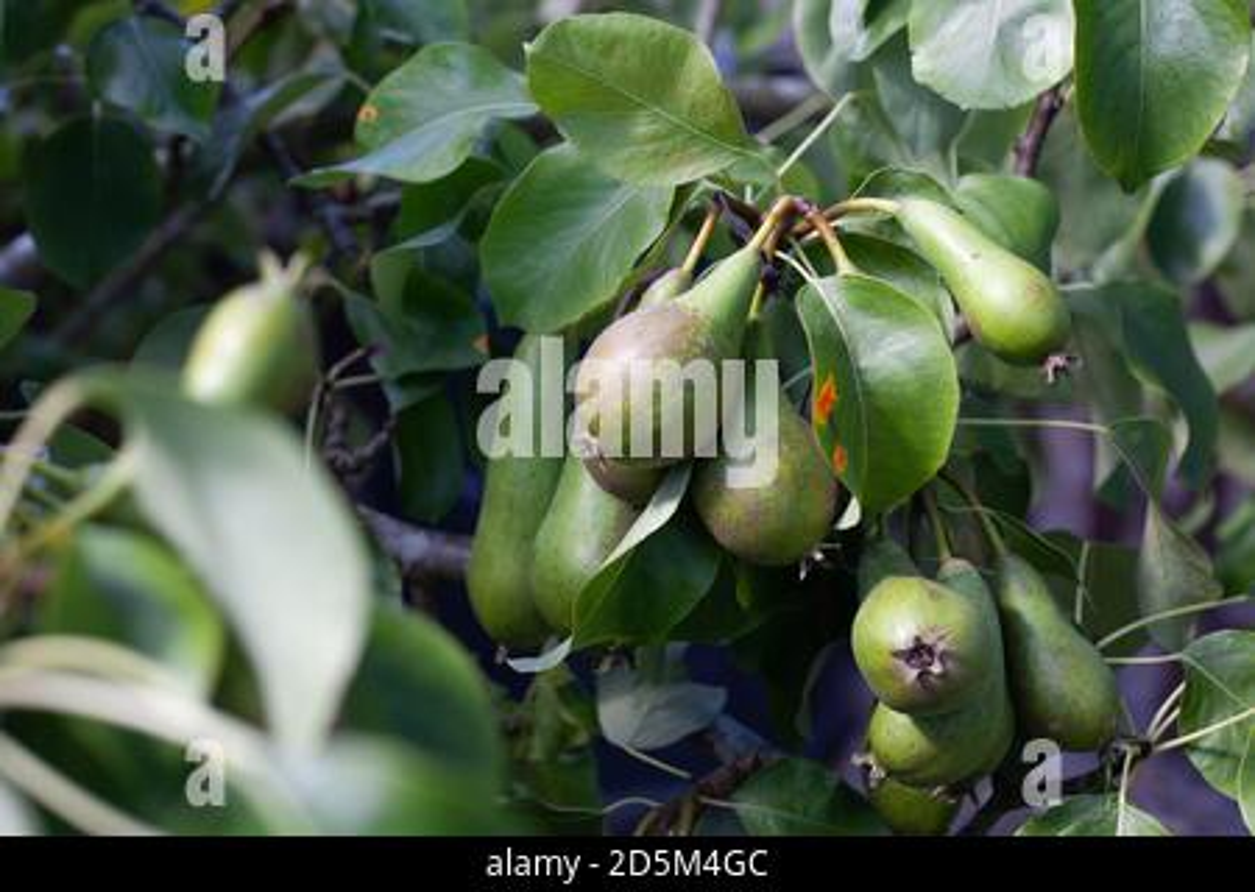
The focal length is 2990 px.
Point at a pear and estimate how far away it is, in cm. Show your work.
Pixel: (511, 533)
Opposite edges: (500, 642), (531, 335)
Apparent size = √((531 - 500)² + (642 - 335)²) = 309 px
Physical size ≈ 8.0 cm
Depth = focal length × physical size / apparent size = 2990 × 8.0 / 309 = 77.4 cm
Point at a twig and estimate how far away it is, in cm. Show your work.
Pixel: (419, 547)
Opposite edges: (358, 511), (464, 567)
Apparent size = √((464 - 358)² + (567 - 511)²) = 120 px
Physical size ≈ 3.6 cm
Depth = focal length × physical size / apparent size = 2990 × 3.6 / 120 = 89.7 cm
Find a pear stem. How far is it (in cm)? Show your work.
Pixel: (977, 511)
Opposite edges: (946, 472), (1005, 553)
Apparent size = √((1005 - 946)² + (553 - 472)²) = 100 px
Physical size ≈ 2.5 cm
Depth = focal length × physical size / apparent size = 2990 × 2.5 / 100 = 74.8 cm
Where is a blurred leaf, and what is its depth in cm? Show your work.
Pixel: (255, 542)
Opposite edges: (154, 380), (338, 703)
Apparent size = √((338 - 154)² + (703 - 380)²) = 372 px
Physical size ≈ 6.1 cm
Depth = focal length × physical size / apparent size = 2990 × 6.1 / 372 = 49.0 cm
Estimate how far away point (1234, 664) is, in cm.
75.2
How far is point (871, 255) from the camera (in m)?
0.742
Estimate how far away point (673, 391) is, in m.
0.673
